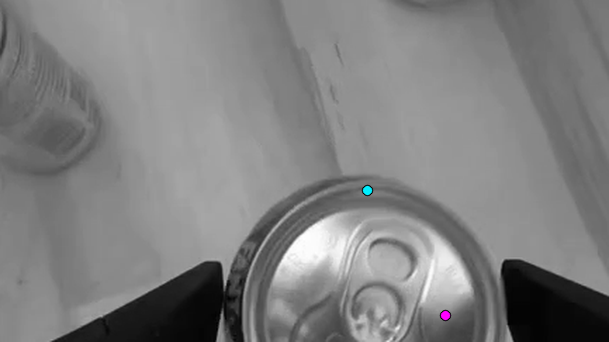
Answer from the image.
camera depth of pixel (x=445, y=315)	89 millimetres
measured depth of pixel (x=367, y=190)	93 millimetres
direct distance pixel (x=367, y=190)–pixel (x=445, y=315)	30 millimetres
